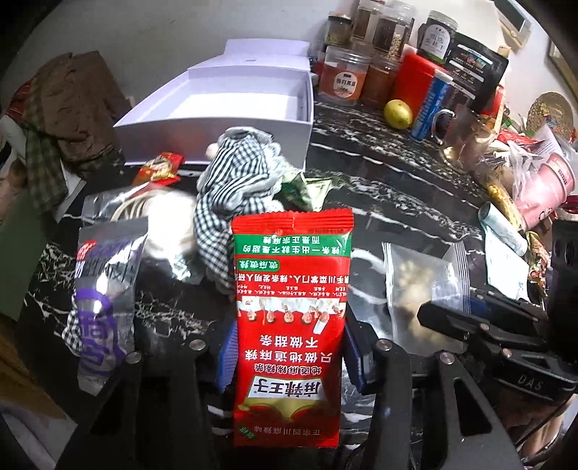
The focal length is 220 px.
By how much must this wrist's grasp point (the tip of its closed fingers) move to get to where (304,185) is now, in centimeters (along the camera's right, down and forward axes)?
(1.4, -8.4, 5.2)

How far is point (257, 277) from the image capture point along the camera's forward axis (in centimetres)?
9.8

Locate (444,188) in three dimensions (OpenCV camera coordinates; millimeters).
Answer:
(228, -81, 257)

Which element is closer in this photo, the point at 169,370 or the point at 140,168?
the point at 169,370

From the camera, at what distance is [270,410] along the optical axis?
8.9cm

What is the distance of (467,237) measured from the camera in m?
0.211

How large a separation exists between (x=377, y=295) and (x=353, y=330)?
0.276 feet

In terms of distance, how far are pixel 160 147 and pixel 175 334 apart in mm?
191

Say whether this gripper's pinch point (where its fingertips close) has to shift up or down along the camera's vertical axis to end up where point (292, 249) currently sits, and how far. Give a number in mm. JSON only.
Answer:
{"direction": "up", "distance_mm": 33}

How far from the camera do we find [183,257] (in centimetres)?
15.4

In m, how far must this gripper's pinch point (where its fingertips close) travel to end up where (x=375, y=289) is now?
0.077

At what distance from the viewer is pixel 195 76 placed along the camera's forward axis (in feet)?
0.954

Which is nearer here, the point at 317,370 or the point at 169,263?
the point at 317,370

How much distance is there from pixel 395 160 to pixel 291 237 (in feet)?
0.826

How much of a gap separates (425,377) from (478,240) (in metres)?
0.258

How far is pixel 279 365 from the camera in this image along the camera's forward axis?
0.093m

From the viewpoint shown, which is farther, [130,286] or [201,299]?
[201,299]

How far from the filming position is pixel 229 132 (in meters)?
0.144

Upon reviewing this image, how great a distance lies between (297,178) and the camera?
0.600 ft

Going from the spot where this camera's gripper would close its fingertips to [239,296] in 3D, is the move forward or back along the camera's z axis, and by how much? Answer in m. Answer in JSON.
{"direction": "back", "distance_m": 0.034}

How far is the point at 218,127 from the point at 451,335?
0.814 feet

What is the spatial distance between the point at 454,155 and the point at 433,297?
308 mm

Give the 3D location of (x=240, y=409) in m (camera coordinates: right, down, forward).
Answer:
(-0.025, 0.085, 0.090)

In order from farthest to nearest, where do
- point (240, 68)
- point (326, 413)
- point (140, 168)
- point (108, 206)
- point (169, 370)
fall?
point (240, 68) > point (140, 168) > point (108, 206) > point (326, 413) > point (169, 370)

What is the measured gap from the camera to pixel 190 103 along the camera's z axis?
29.7cm

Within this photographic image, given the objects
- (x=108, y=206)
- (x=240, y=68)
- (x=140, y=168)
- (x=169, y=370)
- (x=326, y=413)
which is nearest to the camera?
(x=169, y=370)

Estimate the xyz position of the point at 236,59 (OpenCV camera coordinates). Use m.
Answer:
(-0.104, -0.373, 0.322)
